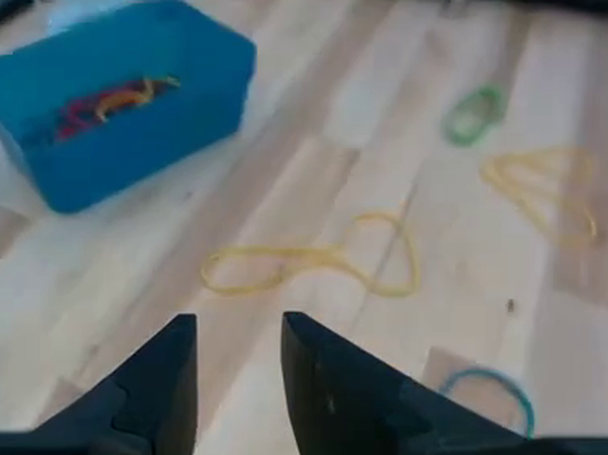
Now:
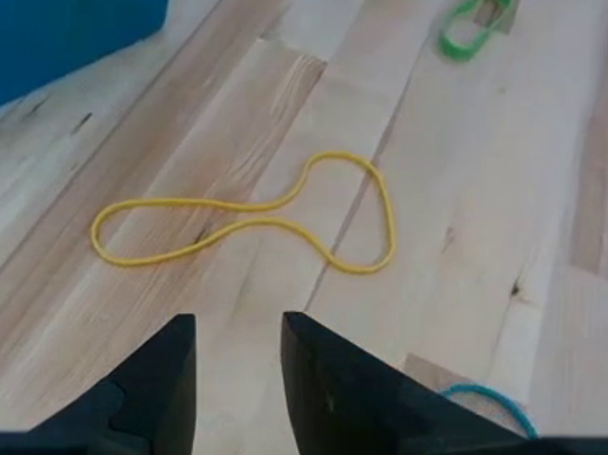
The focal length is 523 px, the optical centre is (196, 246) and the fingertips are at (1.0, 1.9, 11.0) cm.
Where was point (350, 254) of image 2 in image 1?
[386, 283]
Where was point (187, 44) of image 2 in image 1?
[257, 140]
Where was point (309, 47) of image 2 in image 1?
[346, 140]
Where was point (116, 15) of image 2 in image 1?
[208, 124]
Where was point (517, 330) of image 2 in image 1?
[513, 333]
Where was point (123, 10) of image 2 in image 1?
[212, 121]
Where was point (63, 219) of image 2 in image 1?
[180, 263]
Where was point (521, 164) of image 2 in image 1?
[514, 218]
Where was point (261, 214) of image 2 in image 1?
[320, 257]
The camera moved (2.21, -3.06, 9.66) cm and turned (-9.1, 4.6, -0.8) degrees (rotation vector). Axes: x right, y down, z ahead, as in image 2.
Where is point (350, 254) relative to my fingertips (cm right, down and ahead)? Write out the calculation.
Match in image 1: (386, 283)
Lens distortion: small
Without the rotation = (386, 283) rotated by (9.1, -4.6, 0.8) degrees = (340, 202)
Disparity in y = 202 - 254 = -52 px
Pixels from centre = 202 - 246 = -44 px
Depth = (focal length * move down - pixels from centre * move ahead) / disparity = (523 * (-3.06) - (-44) * 9.66) / (-52) = (-1600.38 - (-425.04)) / (-52) = -1175.34 / (-52) = 22.6 cm
Right of the camera = (x - centre x) * depth / focal length = (350 - 196) * 22.6 / 523 = 6.7 cm
Down from the camera = (y - centre y) * depth / focal length = (254 - 246) * 22.6 / 523 = 0.3 cm
From the fingertips = (right, down, depth) - fingertips = (6.7, 0.3, 22.6) - (1.0, 1.9, 11.0) = (5.7, -1.6, 11.6) cm
If I closed now, would that point be between the fingertips? no
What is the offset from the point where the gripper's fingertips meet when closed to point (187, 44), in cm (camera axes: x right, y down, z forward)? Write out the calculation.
Match in image 1: (257, 140)
Lens distortion: small
Without the rotation = (257, 140) rotated by (9.1, -4.6, 0.8) degrees = (219, 51)
Disparity in x = 219 - 187 = 32 px
Pixels from centre = 219 - 196 = 23 px
Depth = (focal length * move right - pixels from centre * move ahead) / disparity = (523 * 2.21 - 23 * 9.66) / 32 = (1155.83 - 222.18) / 32 = 933.65 / 32 = 29.2 cm
Right of the camera = (x - centre x) * depth / focal length = (187 - 196) * 29.2 / 523 = -0.5 cm
Down from the camera = (y - centre y) * depth / focal length = (44 - 246) * 29.2 / 523 = -11.3 cm
From the fingertips = (right, down, depth) - fingertips = (-0.5, -11.3, 29.2) - (1.0, 1.9, 11.0) = (-1.5, -13.2, 18.2) cm
If I closed now, would that point be between the fingertips? no
